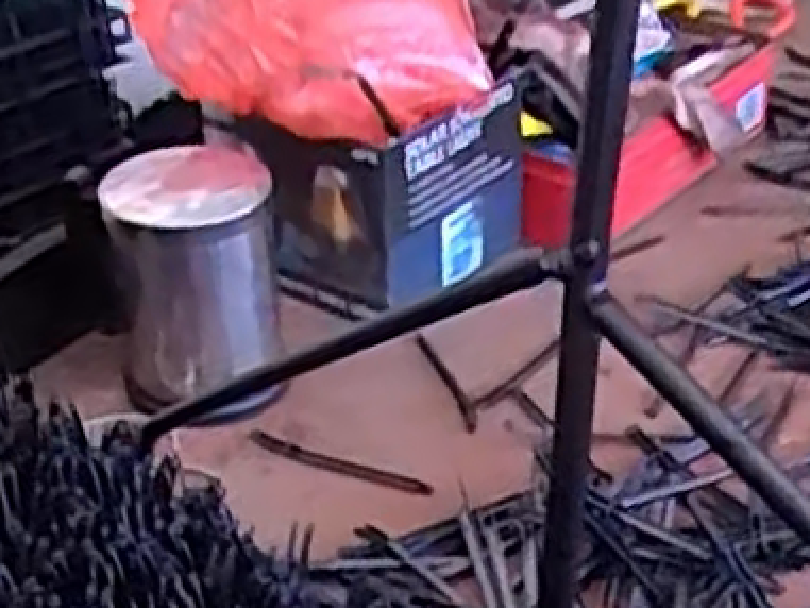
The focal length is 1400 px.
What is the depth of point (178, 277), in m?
0.646
